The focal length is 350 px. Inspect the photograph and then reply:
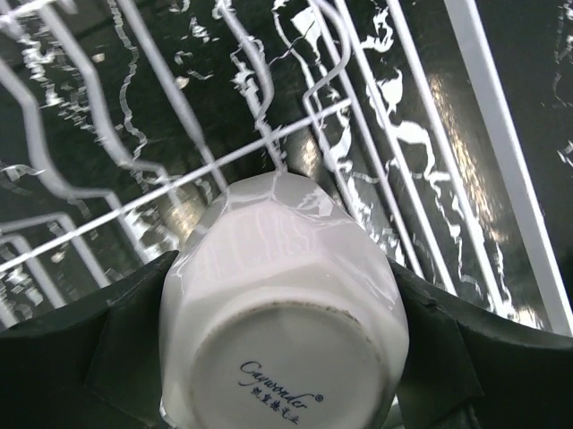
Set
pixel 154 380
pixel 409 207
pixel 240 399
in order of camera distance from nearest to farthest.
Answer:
pixel 240 399 < pixel 154 380 < pixel 409 207

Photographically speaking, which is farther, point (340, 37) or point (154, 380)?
point (340, 37)

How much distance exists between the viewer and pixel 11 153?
0.208 m

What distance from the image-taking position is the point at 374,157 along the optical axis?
0.214 metres

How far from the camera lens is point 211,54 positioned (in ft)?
0.657

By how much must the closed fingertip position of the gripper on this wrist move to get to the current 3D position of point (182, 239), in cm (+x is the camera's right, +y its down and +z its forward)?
(-6.5, -0.6, 7.2)

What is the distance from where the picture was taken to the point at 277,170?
8.43 inches

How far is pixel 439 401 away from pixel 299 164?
151 mm

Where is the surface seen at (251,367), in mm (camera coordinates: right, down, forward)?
(-9, 36, 84)

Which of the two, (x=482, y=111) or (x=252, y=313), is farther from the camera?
(x=482, y=111)

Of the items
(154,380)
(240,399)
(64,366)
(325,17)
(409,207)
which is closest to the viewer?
(64,366)

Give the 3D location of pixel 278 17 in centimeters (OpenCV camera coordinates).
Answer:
(-0.5, -11.4, 19.7)

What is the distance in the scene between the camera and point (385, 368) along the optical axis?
8.4 centimetres

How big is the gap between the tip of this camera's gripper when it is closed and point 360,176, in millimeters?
93

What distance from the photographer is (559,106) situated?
211 millimetres

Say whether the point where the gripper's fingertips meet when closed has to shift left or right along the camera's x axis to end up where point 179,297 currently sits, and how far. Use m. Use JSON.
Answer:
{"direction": "left", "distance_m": 0.026}

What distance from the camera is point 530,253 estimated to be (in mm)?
230

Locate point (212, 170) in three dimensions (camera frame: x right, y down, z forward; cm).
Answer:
(-4.6, -2.9, 21.3)

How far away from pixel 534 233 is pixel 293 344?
0.217 metres

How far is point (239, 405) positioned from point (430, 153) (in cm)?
18.4

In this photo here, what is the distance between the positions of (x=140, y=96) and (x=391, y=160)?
0.155 metres

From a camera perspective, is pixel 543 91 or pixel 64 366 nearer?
pixel 64 366

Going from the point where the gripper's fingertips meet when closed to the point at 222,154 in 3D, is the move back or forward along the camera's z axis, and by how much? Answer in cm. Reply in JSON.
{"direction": "forward", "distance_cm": 6.2}

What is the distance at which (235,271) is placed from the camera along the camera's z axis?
8.4 centimetres

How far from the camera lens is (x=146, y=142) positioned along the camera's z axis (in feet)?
0.686

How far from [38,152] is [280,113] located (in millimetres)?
148

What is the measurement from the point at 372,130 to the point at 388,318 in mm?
152
